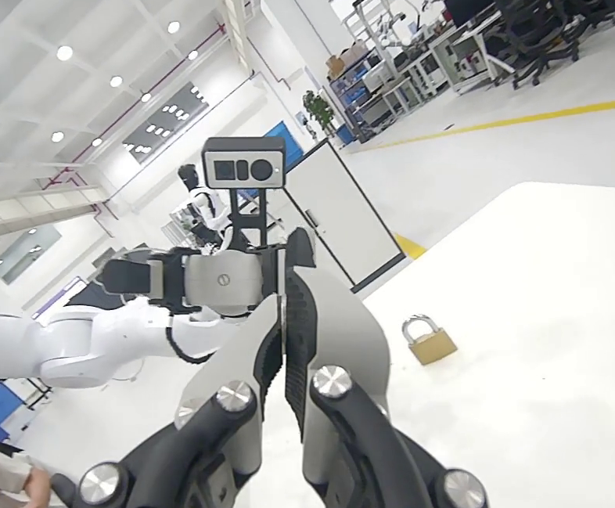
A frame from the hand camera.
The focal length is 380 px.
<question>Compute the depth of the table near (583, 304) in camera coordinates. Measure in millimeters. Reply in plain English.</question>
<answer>Seen from the camera, the table near (583, 304) lies at a depth of 375 mm.</answer>
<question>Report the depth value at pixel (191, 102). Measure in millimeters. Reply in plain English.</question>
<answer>Relative to the camera, pixel (191, 102) sits at a depth of 6103 mm.</answer>
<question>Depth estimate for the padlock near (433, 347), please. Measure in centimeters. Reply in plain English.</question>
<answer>In camera coordinates, the padlock near (433, 347) has a depth of 43.4 cm.</answer>
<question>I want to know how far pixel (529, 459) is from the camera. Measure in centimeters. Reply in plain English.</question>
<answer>In camera coordinates, pixel (529, 459) has a depth of 28.3 cm.</answer>
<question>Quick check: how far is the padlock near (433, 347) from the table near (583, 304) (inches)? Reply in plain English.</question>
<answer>The distance from the padlock near (433, 347) to the table near (583, 304) is 5.7 in.</answer>
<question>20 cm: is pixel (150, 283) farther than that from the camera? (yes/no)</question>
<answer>Yes</answer>
